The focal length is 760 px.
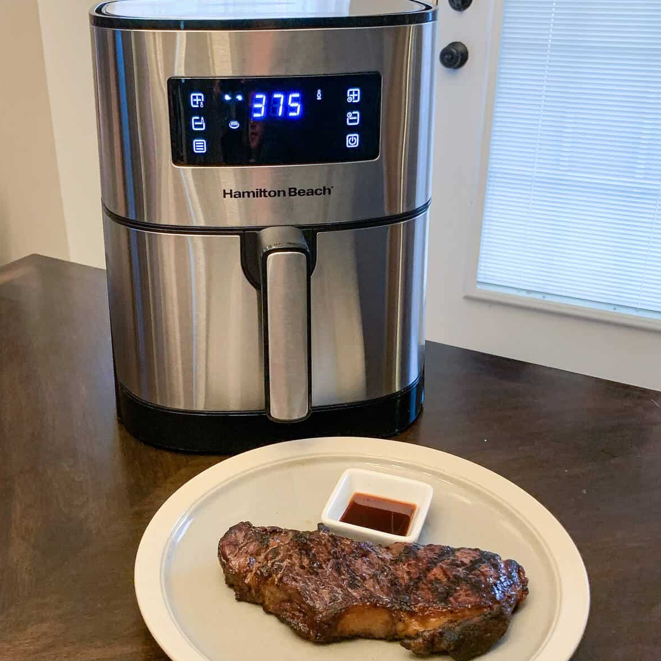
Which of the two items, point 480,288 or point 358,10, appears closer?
point 358,10

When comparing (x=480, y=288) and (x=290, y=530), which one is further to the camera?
(x=480, y=288)

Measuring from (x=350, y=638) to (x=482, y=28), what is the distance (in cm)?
162

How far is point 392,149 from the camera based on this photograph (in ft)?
2.20

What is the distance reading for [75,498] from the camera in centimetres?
68

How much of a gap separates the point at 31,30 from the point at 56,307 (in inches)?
50.0

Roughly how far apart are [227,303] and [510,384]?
0.37 metres

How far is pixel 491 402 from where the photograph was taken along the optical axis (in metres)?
0.83

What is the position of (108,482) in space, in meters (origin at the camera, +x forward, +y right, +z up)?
(0.70, -0.20, -0.14)

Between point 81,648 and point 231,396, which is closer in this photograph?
point 81,648

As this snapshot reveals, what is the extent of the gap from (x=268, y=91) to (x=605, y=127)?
1.36 m

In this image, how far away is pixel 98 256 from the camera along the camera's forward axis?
229 cm

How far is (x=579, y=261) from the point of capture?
1.90 m

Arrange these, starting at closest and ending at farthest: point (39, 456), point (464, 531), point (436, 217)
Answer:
point (464, 531) → point (39, 456) → point (436, 217)

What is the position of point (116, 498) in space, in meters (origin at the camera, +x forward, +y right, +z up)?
(0.67, -0.19, -0.15)

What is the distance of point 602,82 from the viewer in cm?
172

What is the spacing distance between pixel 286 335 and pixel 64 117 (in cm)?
175

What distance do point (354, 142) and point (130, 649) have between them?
43cm

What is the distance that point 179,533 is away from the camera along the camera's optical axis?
597 mm

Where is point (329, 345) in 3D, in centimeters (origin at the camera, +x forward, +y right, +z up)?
(71, 0, -1)

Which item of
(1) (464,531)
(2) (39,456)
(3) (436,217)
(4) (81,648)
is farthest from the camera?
(3) (436,217)

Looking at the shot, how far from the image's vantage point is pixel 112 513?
654 mm

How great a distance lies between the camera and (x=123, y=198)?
668 millimetres
